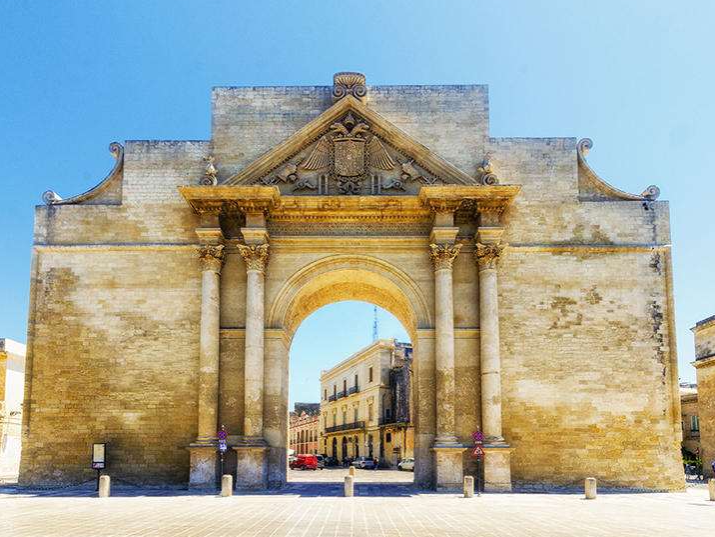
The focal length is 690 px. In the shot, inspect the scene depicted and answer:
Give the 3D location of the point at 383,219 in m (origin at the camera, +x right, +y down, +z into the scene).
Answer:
(0.84, -1.55, 21.89)

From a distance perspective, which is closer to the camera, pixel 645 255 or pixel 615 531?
pixel 615 531

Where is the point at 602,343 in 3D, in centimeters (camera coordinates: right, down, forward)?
(756, 231, 2151)

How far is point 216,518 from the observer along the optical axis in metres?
13.1

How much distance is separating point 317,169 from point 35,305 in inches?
391

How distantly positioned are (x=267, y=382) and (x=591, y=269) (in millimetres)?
10767

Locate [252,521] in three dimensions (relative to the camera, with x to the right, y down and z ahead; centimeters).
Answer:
(-194, 466, 1263)

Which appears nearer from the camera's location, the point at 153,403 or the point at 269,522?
the point at 269,522

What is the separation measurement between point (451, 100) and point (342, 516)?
1455 cm

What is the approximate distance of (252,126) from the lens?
74.5 ft

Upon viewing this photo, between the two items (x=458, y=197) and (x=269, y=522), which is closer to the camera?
(x=269, y=522)

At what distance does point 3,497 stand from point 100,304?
6.20 metres

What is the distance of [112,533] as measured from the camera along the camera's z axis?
10779mm

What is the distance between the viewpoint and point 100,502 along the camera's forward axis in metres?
16.5

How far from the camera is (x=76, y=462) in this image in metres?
20.5

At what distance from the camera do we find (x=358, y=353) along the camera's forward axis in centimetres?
5493

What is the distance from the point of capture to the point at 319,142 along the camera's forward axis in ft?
72.4

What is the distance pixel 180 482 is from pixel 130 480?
150 centimetres

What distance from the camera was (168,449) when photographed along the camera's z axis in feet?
67.2

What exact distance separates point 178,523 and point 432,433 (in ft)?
33.0

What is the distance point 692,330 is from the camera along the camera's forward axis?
32.9 metres
